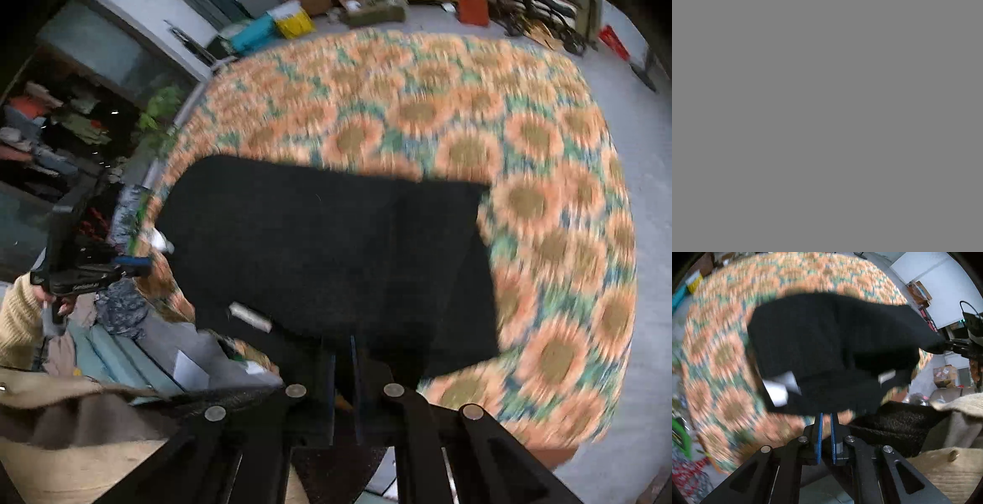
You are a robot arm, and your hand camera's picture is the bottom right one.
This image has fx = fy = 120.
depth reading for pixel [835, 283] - 258 millimetres
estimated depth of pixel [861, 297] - 279 millimetres
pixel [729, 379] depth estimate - 153 millimetres
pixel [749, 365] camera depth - 168 millimetres
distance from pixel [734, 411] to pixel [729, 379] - 54 millimetres
